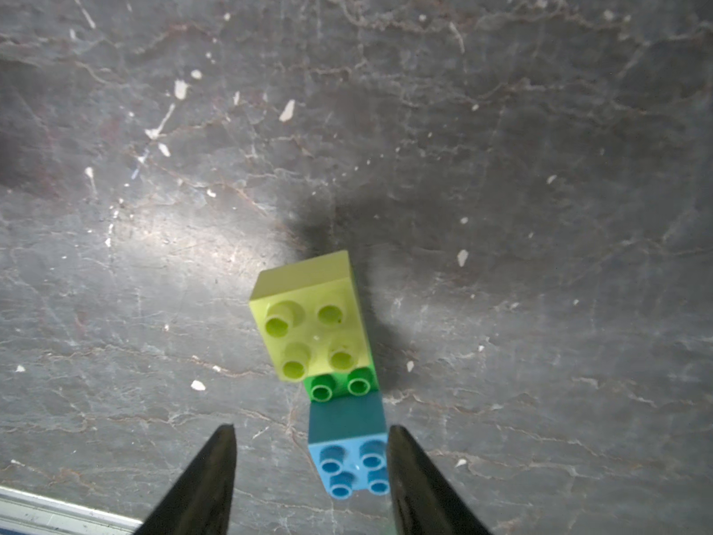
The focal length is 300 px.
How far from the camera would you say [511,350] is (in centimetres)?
15.4

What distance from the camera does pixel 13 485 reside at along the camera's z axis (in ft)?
0.598

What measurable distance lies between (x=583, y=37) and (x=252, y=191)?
4.51 inches

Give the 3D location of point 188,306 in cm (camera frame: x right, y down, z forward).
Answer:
(-7.9, 1.7, 13.0)

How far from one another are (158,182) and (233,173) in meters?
0.030

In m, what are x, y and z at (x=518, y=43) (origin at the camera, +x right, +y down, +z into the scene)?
(0.048, -0.064, 0.100)

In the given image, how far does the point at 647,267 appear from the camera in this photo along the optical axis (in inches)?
5.47

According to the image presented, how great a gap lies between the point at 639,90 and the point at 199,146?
5.77 inches

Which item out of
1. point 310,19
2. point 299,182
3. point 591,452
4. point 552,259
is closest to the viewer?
point 310,19

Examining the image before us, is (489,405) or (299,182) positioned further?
(489,405)

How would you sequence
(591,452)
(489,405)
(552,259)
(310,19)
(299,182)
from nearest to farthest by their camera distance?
1. (310,19)
2. (299,182)
3. (552,259)
4. (489,405)
5. (591,452)

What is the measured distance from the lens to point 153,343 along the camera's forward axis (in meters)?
0.137

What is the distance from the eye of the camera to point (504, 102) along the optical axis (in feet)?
0.350

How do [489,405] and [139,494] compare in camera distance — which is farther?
[139,494]

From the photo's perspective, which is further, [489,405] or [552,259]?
[489,405]

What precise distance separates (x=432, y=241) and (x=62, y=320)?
6.99 inches

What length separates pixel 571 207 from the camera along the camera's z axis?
4.91 inches

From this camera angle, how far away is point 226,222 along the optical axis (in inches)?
4.52

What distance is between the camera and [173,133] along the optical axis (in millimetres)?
99

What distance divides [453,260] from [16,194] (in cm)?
17.9

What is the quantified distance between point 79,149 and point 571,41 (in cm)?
16.8

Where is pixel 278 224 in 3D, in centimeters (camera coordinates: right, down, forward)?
(-3.2, -1.6, 11.7)

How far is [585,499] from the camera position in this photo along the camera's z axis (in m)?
0.211
